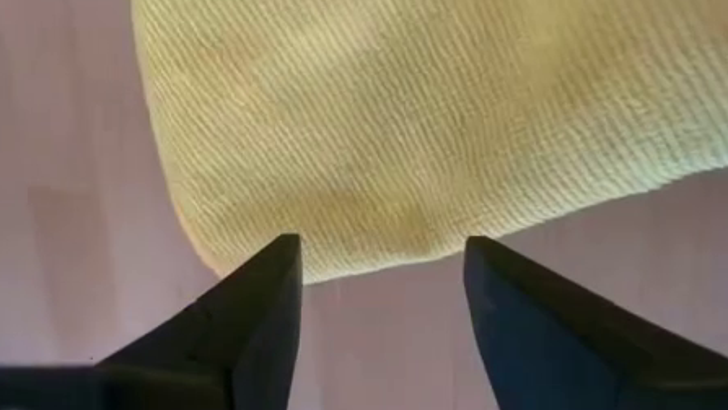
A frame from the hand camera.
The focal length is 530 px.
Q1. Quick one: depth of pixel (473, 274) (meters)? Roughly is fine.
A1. Estimated at 0.09 m.

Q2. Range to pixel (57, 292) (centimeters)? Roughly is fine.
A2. Roughly 23 cm.

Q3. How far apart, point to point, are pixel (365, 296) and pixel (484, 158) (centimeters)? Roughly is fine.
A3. That's roughly 6 cm.

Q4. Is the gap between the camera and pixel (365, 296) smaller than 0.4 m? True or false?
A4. true

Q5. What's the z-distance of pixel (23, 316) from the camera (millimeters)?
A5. Approximately 242 mm.

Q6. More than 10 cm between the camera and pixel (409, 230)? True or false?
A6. true

